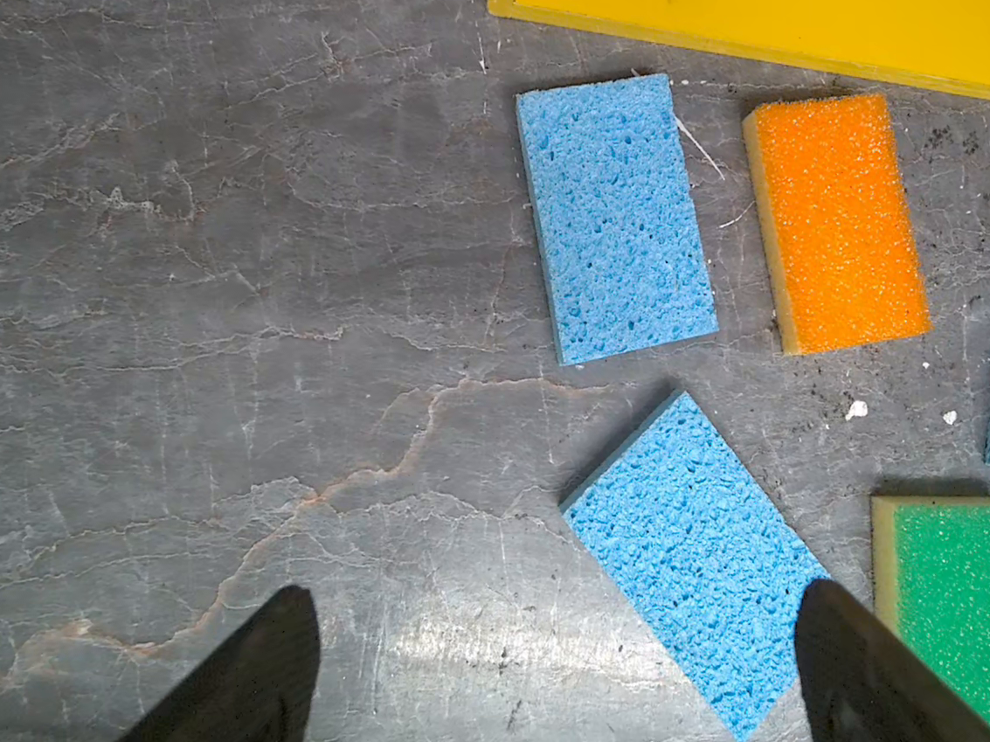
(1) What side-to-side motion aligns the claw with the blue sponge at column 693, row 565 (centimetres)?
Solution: 6.1 cm right
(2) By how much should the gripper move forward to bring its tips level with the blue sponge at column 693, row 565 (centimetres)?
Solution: 11.7 cm
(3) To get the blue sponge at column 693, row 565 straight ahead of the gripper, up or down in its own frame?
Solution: down
